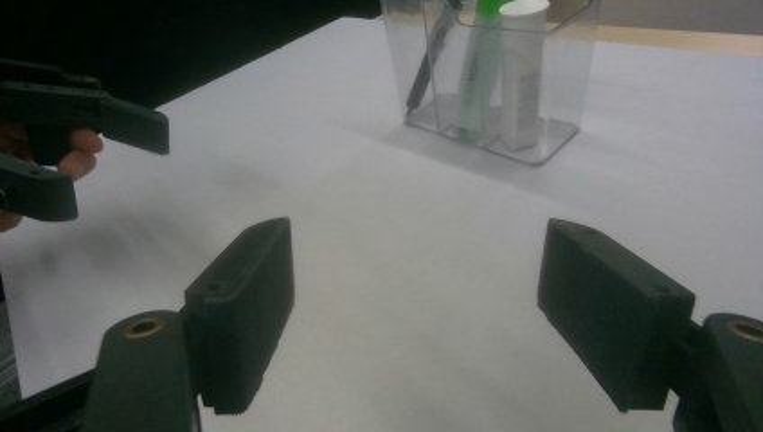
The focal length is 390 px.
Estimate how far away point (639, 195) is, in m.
0.222
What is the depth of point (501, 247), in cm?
21.4
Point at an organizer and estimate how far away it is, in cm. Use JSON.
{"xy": [492, 56], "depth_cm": 22.8}
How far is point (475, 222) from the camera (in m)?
0.232
